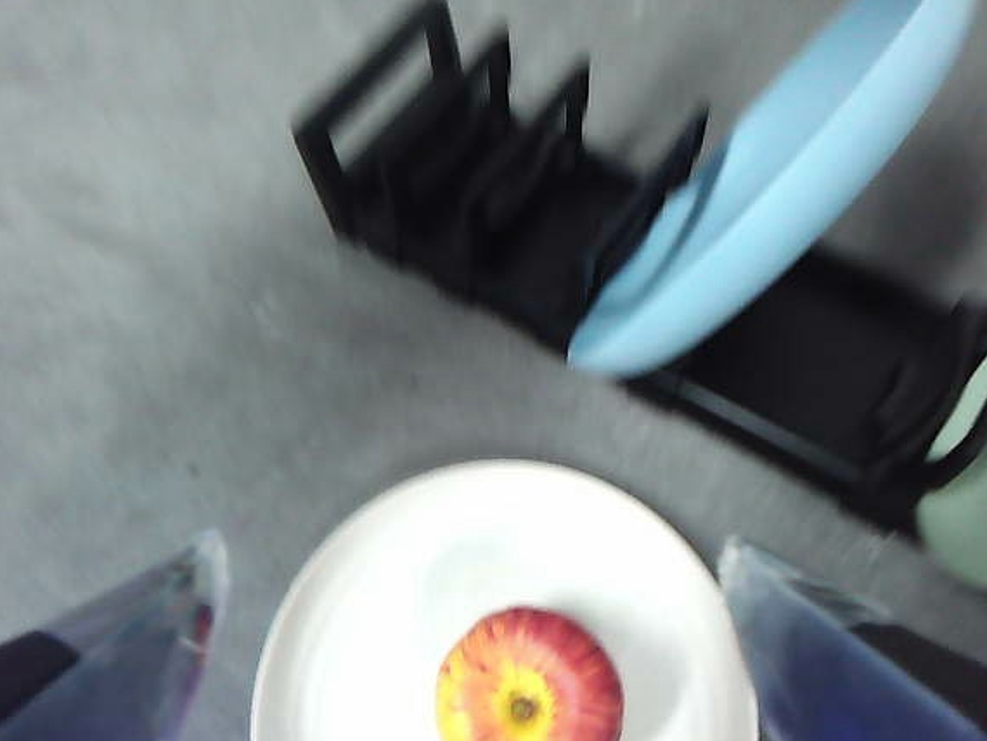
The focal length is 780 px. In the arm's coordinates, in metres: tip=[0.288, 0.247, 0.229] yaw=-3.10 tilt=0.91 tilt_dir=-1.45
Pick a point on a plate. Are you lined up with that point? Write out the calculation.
Plate: at (362, 674)
Going straight down, the gripper lands at: (514, 719)
Gap right in the picture ≈ -0.068 m
Gap up in the picture ≈ 0.028 m
Picture right, in the arm's axes = (cos(yaw), sin(yaw)) = (cos(-3.10), sin(-3.10)) = (-0.999, -0.042)
Picture up, in the arm's axes = (-sin(yaw), cos(yaw)) = (0.042, -0.999)
Move = gap right × picture right + gap up × picture up = -0.068 × (-0.999, -0.042) + 0.028 × (0.042, -0.999) = (0.069, -0.025) m
Target = tip + move = (0.288, 0.247) + (0.069, -0.025) = (0.357, 0.222) m
Distance to move = √(0.069² + (-0.025)²) = 0.073 m
Lined up (within 0.02 m)? 0.073 ≥ 0.02, so no
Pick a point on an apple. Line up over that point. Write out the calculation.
Apple: at (528, 698)
Going straight down, the gripper lands at: (514, 719)
Gap right in the picture ≈ 0.005 m
Gap up in the picture ≈ 0.007 m
Picture right, in the arm's axes = (cos(yaw), sin(yaw)) = (cos(-3.10), sin(-3.10)) = (-0.999, -0.042)
Picture up, in the arm's axes = (-sin(yaw), cos(yaw)) = (0.042, -0.999)
Move = gap right × picture right + gap up × picture up = 0.005 × (-0.999, -0.042) + 0.007 × (0.042, -0.999) = (-0.005, -0.007) m
Target = tip + move = (0.288, 0.247) + (-0.005, -0.007) = (0.283, 0.240) m
Distance to move = √((-0.005)² + (-0.007)²) = 0.009 m
Already lined up (within 0.02 m)? 0.009 < 0.02, so yes
